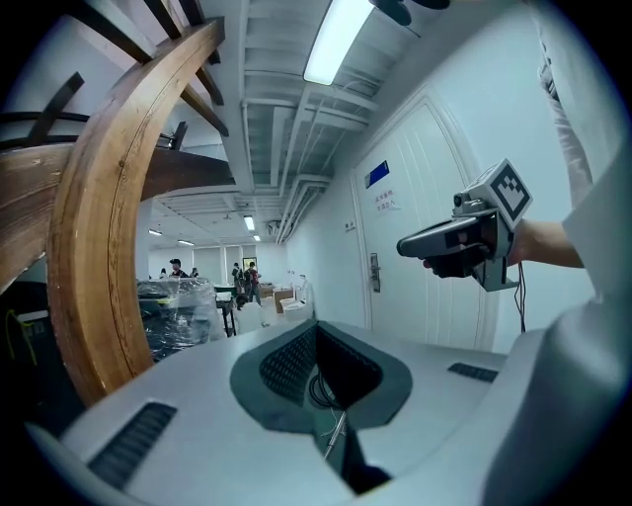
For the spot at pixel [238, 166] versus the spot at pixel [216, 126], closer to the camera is the spot at pixel [216, 126].
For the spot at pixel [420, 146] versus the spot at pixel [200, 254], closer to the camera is the spot at pixel [420, 146].
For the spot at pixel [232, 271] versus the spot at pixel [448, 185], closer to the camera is the spot at pixel [448, 185].
